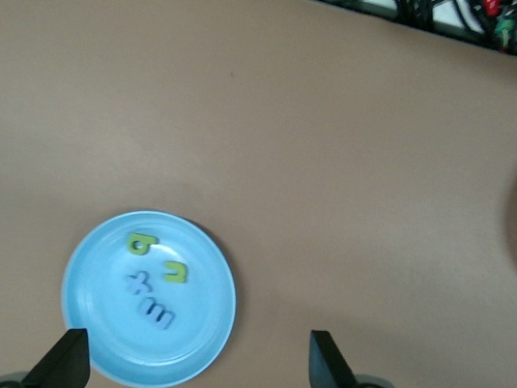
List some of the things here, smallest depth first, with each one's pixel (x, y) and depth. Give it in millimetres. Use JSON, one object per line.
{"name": "green letter", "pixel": [178, 275], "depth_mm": 429}
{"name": "blue letter", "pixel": [154, 312], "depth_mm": 432}
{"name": "blue letter", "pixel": [137, 284], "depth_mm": 435}
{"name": "blue plate", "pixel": [154, 295], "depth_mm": 437}
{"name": "green letter", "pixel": [137, 244], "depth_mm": 438}

